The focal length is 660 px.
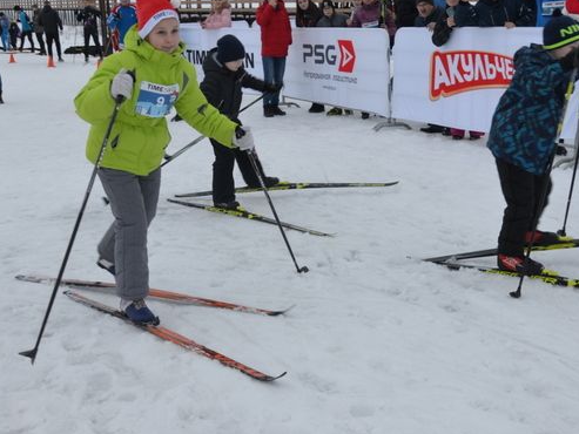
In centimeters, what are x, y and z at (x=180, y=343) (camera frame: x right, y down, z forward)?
(-59, 68, 363)

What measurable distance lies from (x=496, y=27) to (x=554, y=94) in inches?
162

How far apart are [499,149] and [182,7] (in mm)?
34005

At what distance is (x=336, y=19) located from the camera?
469 inches

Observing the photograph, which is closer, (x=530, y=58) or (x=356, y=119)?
(x=530, y=58)

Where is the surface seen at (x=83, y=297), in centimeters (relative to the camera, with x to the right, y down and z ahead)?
(-132, 52, 435)

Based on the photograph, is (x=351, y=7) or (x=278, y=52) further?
(x=351, y=7)

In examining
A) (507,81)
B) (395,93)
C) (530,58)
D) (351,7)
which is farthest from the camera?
(351,7)

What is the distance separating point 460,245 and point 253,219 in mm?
1898

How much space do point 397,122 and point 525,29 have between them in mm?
2740

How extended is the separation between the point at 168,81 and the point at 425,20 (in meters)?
6.43

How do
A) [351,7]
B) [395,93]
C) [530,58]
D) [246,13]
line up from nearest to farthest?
[530,58], [395,93], [351,7], [246,13]

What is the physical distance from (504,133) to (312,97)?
7.28 meters

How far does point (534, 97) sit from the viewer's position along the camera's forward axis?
4.21 meters

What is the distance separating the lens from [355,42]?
10.1 metres

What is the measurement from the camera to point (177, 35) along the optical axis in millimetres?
3685

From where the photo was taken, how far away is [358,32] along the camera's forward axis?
9.99 m

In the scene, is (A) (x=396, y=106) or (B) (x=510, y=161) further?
(A) (x=396, y=106)

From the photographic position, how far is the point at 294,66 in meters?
11.7

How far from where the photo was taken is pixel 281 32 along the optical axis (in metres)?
11.0

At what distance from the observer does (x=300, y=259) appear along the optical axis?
500 cm

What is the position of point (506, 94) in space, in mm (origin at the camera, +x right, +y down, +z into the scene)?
(1459, -824, 4342)

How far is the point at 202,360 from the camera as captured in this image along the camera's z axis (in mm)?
3488
